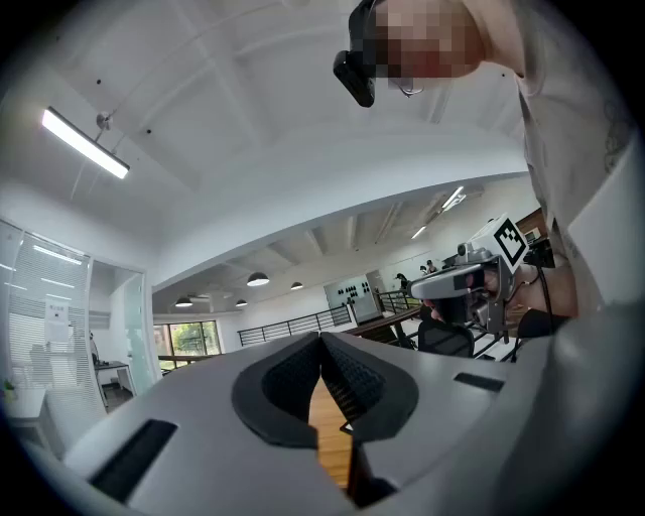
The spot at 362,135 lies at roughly five feet from the camera.
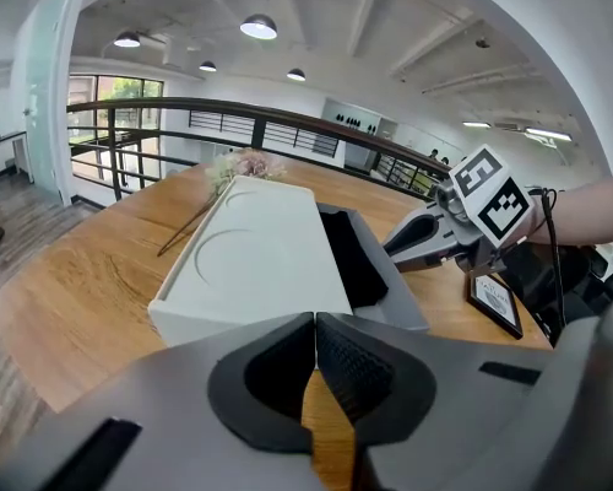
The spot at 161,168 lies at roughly seventeen feet from the camera.
